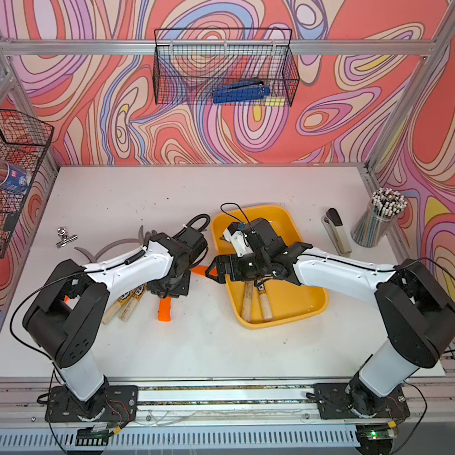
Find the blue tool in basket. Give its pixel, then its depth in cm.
(257, 88), 88.1 cm
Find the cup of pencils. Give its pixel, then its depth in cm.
(385, 204), 88.2 cm
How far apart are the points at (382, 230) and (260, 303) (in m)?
0.422
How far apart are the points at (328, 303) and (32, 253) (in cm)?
84.7
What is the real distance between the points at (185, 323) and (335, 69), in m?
0.849
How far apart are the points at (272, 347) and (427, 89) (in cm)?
86.0
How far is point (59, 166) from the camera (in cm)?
124.3
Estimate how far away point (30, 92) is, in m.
1.024
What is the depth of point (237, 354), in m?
0.823
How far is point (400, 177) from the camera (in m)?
1.106
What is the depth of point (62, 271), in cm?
48.6
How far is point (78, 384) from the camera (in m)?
0.583
